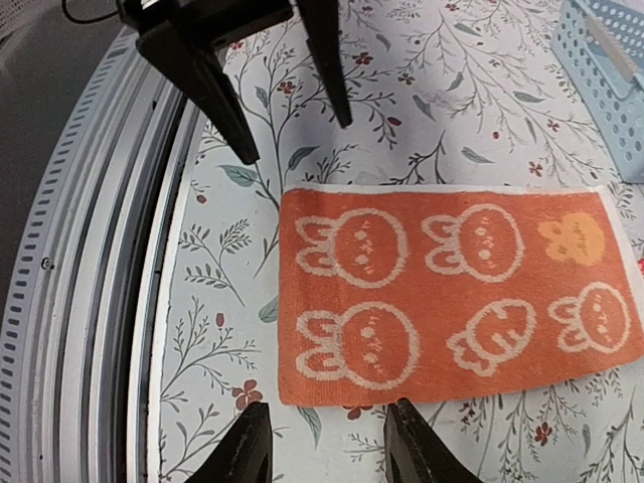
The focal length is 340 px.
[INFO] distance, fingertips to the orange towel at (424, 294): 11 centimeters
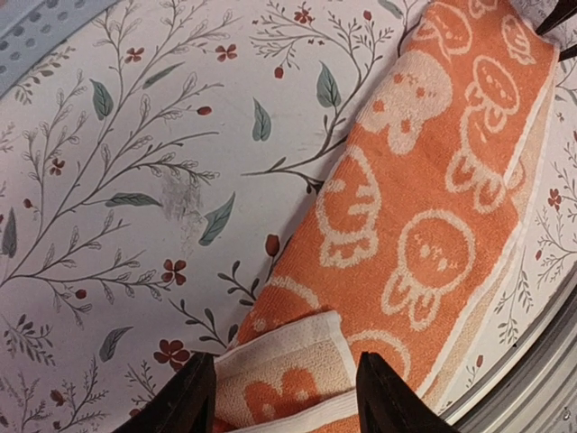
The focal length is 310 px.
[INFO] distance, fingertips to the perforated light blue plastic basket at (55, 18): 25 centimeters
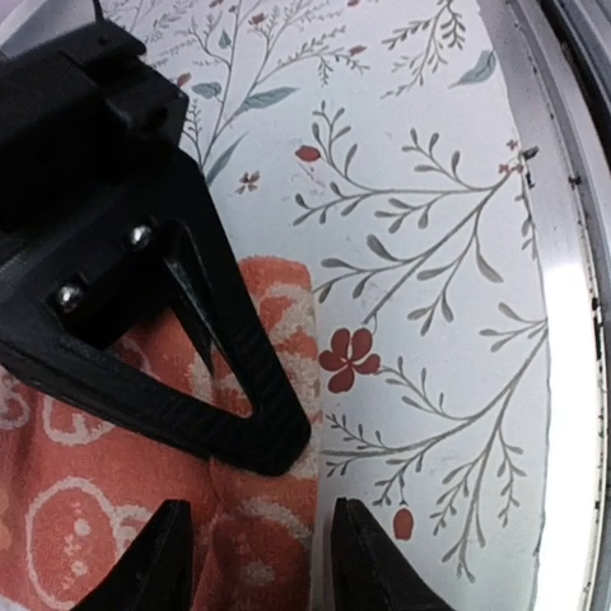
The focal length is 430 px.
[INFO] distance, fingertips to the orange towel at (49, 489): 9 centimeters
